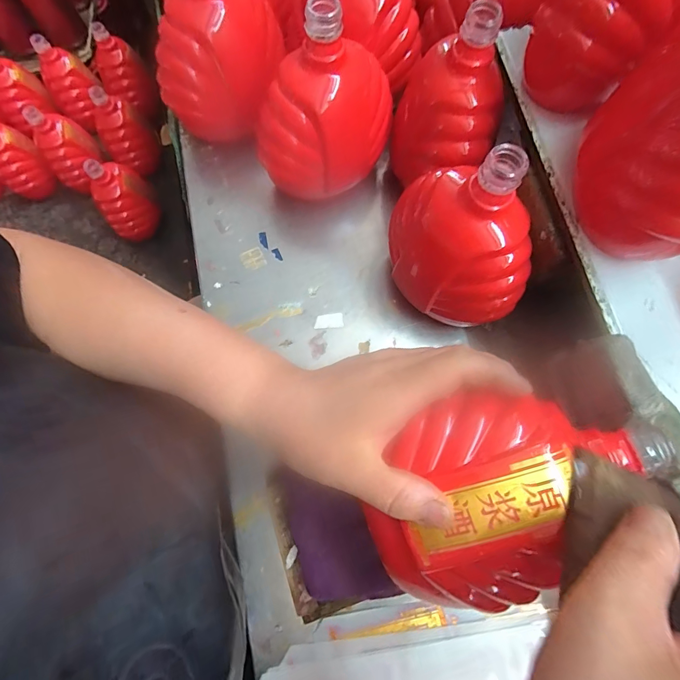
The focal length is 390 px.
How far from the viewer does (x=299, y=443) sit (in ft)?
0.71

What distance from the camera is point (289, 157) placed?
367 millimetres

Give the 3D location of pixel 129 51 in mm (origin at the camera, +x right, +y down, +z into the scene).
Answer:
(-413, -566, 764)

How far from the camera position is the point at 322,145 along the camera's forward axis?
356 millimetres

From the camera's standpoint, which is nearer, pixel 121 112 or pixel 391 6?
pixel 391 6

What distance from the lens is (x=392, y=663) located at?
30.6 cm

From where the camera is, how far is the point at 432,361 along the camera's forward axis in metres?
0.22

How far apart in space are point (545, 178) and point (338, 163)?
0.597ft

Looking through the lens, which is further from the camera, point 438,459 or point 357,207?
point 357,207

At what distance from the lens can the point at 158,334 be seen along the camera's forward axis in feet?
0.83

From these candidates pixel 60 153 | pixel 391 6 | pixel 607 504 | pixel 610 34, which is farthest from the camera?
pixel 60 153

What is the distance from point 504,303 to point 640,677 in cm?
23.2

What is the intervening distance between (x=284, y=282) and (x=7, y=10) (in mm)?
929

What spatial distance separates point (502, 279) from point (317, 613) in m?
0.28

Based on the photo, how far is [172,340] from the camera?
0.25 meters

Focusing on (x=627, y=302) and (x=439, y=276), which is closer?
(x=627, y=302)

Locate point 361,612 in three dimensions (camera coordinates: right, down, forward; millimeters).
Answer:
(17, 222, 317)

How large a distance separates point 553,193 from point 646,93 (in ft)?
0.25

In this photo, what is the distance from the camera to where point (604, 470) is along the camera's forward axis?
0.19 m

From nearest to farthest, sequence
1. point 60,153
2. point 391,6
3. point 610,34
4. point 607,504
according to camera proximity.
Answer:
point 607,504, point 610,34, point 391,6, point 60,153

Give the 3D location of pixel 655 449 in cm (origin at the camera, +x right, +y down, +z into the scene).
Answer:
(16.7, 5.8, 20.6)

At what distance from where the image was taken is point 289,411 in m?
0.22

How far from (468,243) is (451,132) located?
0.384ft
